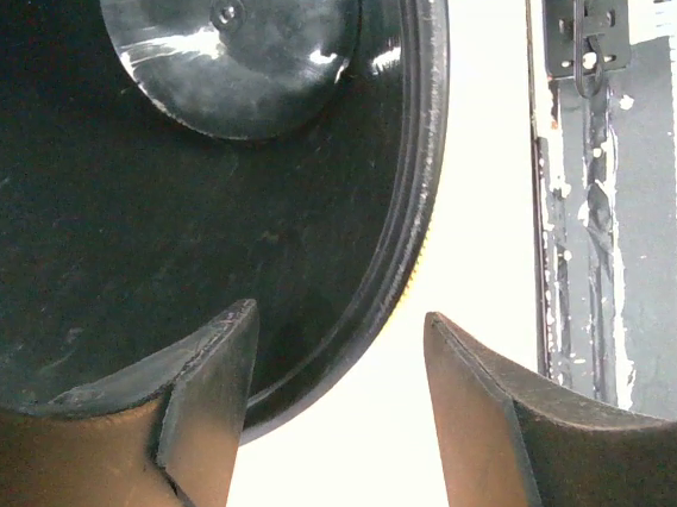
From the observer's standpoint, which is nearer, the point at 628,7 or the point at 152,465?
the point at 152,465

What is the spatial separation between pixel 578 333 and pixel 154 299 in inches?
15.97

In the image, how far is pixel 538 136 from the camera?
1.455ft

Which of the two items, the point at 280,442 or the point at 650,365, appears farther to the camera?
the point at 280,442

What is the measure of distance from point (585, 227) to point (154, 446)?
459mm

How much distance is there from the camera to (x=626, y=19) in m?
0.413

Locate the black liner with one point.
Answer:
(131, 204)

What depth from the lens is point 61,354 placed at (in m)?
0.177

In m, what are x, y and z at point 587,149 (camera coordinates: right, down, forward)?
(0.235, -0.098, 0.435)

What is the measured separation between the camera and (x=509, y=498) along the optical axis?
2.72 inches

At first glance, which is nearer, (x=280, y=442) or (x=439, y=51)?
(x=439, y=51)

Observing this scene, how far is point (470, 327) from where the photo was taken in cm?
47.1

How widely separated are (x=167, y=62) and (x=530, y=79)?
33.9cm

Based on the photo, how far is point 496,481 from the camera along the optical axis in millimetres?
75

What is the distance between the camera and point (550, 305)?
0.454 meters

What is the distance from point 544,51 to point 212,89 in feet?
1.088

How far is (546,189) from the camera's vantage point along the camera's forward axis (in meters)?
0.446

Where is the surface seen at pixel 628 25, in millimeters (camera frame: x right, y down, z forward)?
(263, -206, 415)
